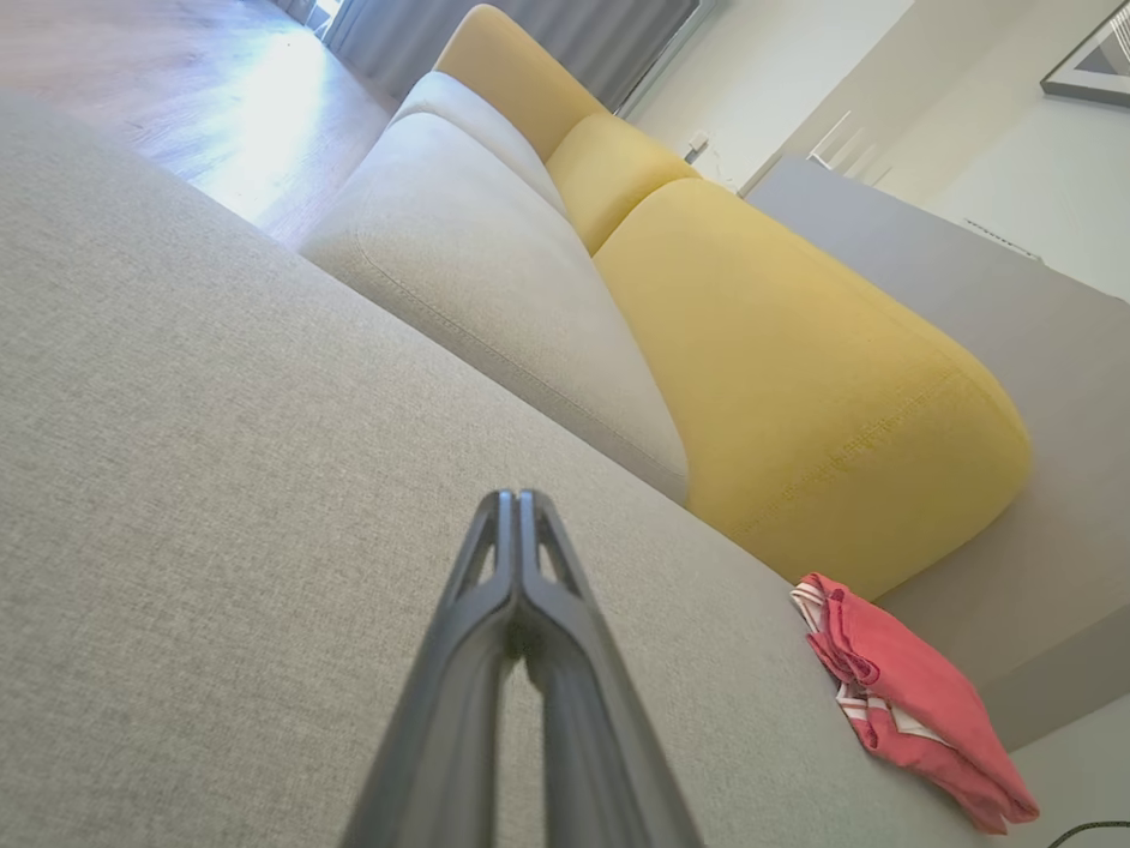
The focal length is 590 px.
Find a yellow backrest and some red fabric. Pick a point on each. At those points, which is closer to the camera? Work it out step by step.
Yellow backrest: at (851, 427), depth ≈ 70.8 cm
Red fabric: at (882, 661), depth ≈ 46.8 cm
Depths: 46.8 < 70.8
Closer: red fabric
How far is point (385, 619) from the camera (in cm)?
22.5
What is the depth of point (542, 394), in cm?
66.4
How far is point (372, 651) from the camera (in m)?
0.213
